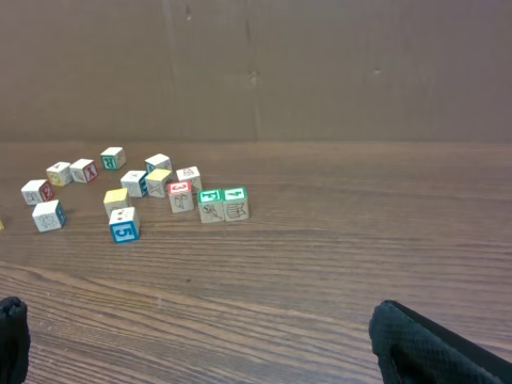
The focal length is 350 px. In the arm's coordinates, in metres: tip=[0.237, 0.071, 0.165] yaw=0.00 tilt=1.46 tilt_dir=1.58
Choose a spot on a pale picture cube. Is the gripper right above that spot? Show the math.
Pale picture cube: at (48, 214)
Where the gripper would land: below the image
Error right in the image ≈ -0.237 m
Error up in the image ≈ 0.314 m
Image right, in the arm's axes = (cos(yaw), sin(yaw)) = (cos(0.00), sin(0.00)) = (1.000, 0.000)
Image up, in the arm's axes = (-sin(yaw), cos(yaw)) = (0.000, 1.000)
Move = error right × image right + error up × image up = -0.237 × (1.000, 0.000) + 0.314 × (0.000, 1.000) = (-0.237, 0.314) m
Target = tip + move = (0.237, 0.071) + (-0.237, 0.314) = (0.000, 0.385) m
Distance to move = √((-0.237)² + 0.314²) = 0.393 m
Lined up (within 0.02 m)? 0.393 ≥ 0.02, so no
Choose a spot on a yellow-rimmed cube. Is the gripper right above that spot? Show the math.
Yellow-rimmed cube: at (117, 198)
Where the gripper would land: below the image
Error right in the image ≈ -0.143 m
Error up in the image ≈ 0.327 m
Image right, in the arm's axes = (cos(yaw), sin(yaw)) = (cos(0.00), sin(0.00)) = (1.000, 0.000)
Image up, in the arm's axes = (-sin(yaw), cos(yaw)) = (0.000, 1.000)
Move = error right × image right + error up × image up = -0.143 × (1.000, 0.000) + 0.327 × (0.000, 1.000) = (-0.143, 0.327) m
Target = tip + move = (0.237, 0.071) + (-0.143, 0.327) = (0.094, 0.398) m
Distance to move = √((-0.143)² + 0.327²) = 0.357 m
Lined up (within 0.02 m)? 0.357 ≥ 0.02, so no
